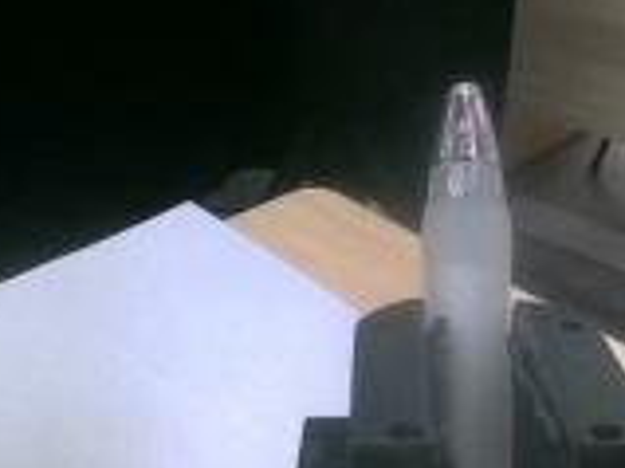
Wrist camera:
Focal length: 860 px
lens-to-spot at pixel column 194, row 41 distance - 1.006 m
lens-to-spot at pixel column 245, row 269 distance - 0.506 m
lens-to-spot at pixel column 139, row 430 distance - 0.397 m
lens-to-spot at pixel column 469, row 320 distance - 0.097 m
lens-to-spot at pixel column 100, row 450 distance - 0.388 m
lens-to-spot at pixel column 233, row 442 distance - 0.383 m
